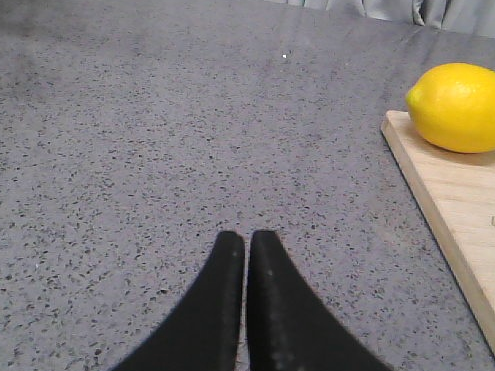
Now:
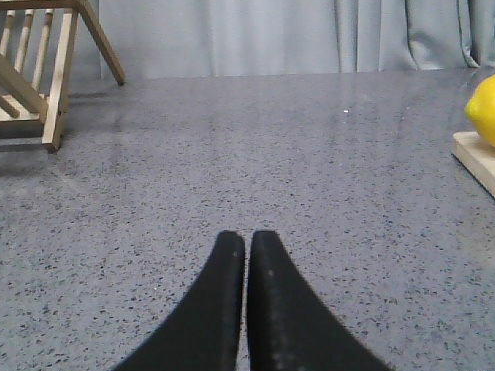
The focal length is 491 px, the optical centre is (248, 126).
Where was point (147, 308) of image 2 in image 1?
[23, 292]
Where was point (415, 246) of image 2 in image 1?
[327, 242]
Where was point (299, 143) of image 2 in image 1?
[229, 90]
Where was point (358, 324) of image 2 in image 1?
hidden
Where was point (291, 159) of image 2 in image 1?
[217, 110]
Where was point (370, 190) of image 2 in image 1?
[293, 164]
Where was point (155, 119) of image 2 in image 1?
[72, 27]
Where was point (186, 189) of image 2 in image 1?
[94, 132]
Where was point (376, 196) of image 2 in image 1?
[298, 173]
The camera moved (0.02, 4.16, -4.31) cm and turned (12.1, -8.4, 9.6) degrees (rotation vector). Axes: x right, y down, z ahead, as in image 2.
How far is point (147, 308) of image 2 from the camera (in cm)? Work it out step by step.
In image 1: (23, 292)
Lens distortion: small
Corrected for the turn = (23, 292) rotated by (-12.1, 8.4, -9.6) degrees = (127, 438)
Shift in y = 438 - 308 = 130 px
Pixels from centre = 438 - 126 = 312 px
Depth = (focal length · move down - pixels from centre · move ahead) / shift = (491 · 4.16 - 312 · (-4.31)) / 130 = (2042.56 - (-1344.72)) / 130 = 3387.28 / 130 = 26.1 cm
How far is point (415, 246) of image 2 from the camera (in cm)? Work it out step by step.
In image 1: (327, 242)
Lens distortion: small
Corrected for the turn = (327, 242) rotated by (-12.1, 8.4, -9.6) degrees = (442, 342)
Shift in y = 342 - 246 = 96 px
Pixels from centre = 342 - 126 = 216 px
Depth = (focal length · move down - pixels from centre · move ahead) / shift = (491 · 4.16 - 216 · (-4.31)) / 96 = (2042.56 - (-930.96)) / 96 = 2973.52 / 96 = 31.0 cm
